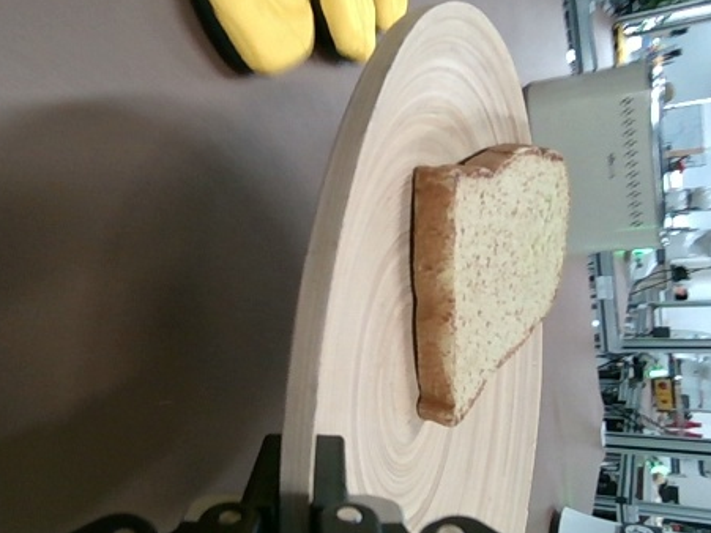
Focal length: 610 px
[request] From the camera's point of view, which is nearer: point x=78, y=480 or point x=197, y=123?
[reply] point x=78, y=480
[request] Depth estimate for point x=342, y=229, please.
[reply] 15.3 centimeters
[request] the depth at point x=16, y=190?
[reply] 19.5 centimeters
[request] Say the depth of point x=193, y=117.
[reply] 27.3 centimeters
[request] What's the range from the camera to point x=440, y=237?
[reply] 24.3 centimeters
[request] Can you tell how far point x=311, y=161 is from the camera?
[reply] 36.1 centimeters
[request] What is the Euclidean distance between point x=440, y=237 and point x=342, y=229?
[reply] 9.7 centimeters
